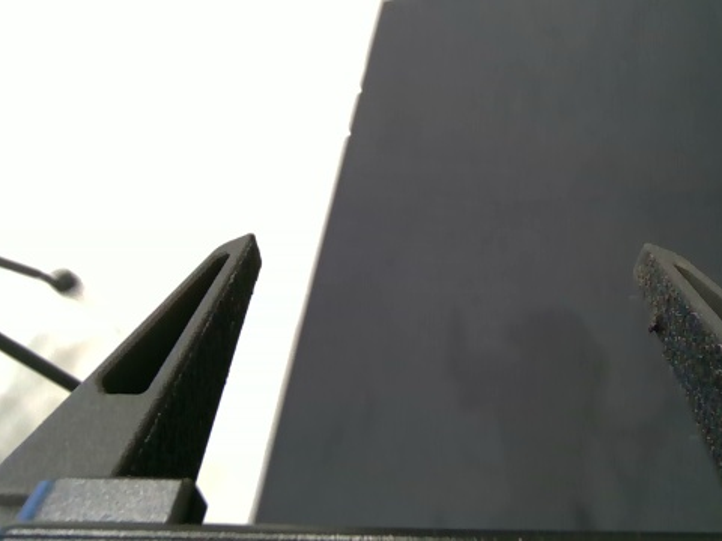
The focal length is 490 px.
(1) Would you say pixel x=310, y=328 or pixel x=154, y=459 is farther from the camera?
Solution: pixel x=310, y=328
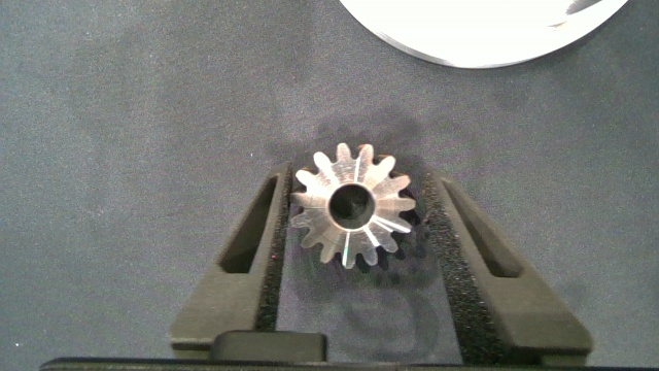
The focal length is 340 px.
(2) Would you say pixel x=254, y=235 or pixel x=544, y=108 is farther from the camera?
Solution: pixel x=544, y=108
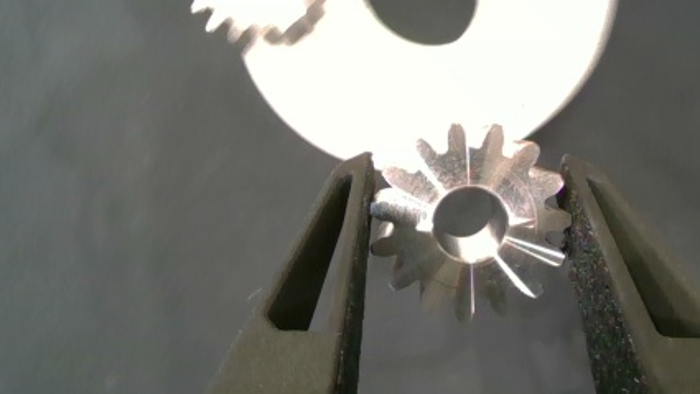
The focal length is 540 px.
(3) Would you say pixel x=560, y=256 or the disc at x=552, y=25 is farther from the camera?
Solution: the disc at x=552, y=25
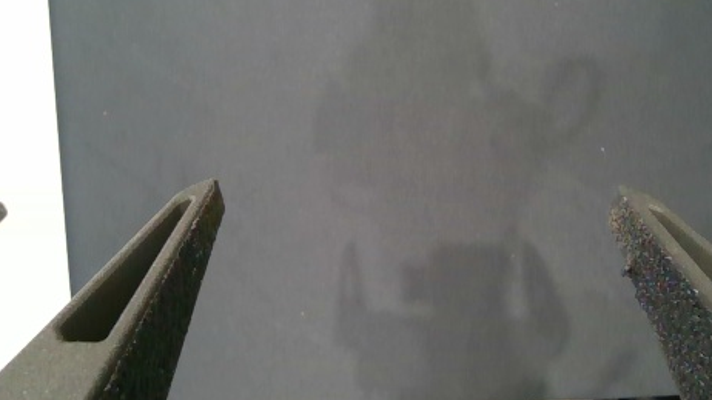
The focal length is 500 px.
(4) Would you say pixel x=558, y=148 or pixel x=63, y=233 is farther from the camera?
Solution: pixel x=63, y=233
